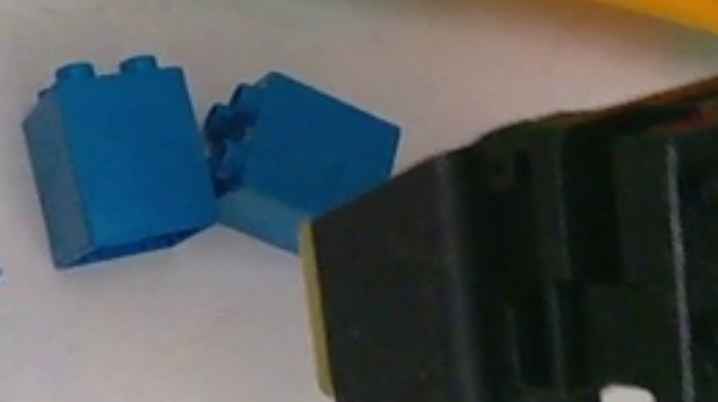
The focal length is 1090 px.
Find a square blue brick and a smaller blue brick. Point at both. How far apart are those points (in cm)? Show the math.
Square blue brick: at (115, 151), depth: about 24.5 cm
Smaller blue brick: at (295, 153), depth: about 26.5 cm
Gap across the image: about 4.1 cm
Depth gap = 26.5 - 24.5 = 2.0 cm
Straight-line distance = sqrt(gap across the image^2 + depth gap^2) = sqrt(4.1^2 + 2.0^2) = 4.6 cm
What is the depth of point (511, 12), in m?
0.347
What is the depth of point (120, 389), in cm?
26.5
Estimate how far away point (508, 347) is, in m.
0.178
